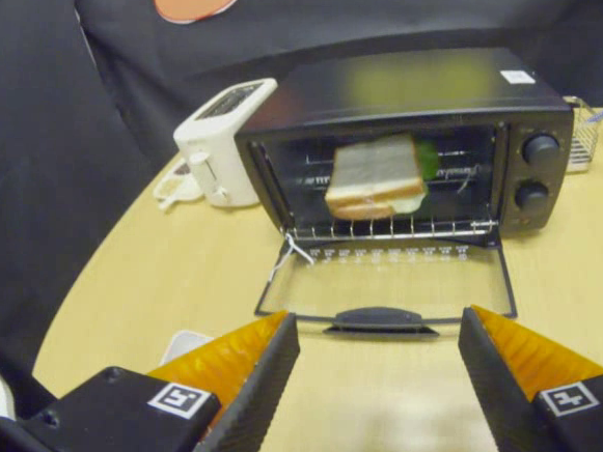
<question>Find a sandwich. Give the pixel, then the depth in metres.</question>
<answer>[377, 176], 0.320 meters</answer>
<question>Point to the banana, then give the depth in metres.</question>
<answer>Not in the image</answer>
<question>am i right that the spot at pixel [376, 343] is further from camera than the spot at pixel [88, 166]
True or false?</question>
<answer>False</answer>
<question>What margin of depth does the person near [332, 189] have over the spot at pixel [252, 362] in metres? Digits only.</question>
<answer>No person in this image</answer>
